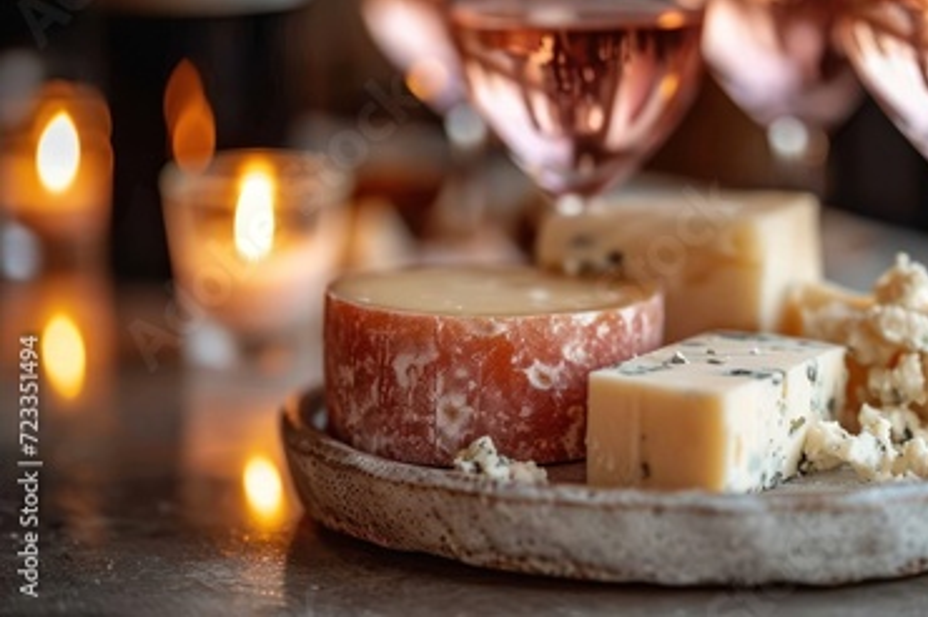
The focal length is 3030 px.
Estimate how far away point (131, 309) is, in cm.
127.7
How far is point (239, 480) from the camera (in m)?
1.00
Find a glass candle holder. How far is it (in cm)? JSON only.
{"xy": [254, 249], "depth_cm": 123.0}
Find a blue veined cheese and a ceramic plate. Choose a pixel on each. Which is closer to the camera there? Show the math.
Blue veined cheese: pixel (696, 252), depth: about 97.7 cm
Ceramic plate: pixel (718, 522), depth: about 83.2 cm
Depths: 83.2 < 97.7
Answer: ceramic plate
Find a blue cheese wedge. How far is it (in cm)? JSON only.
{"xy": [711, 412], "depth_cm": 83.8}
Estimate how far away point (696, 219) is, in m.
0.98
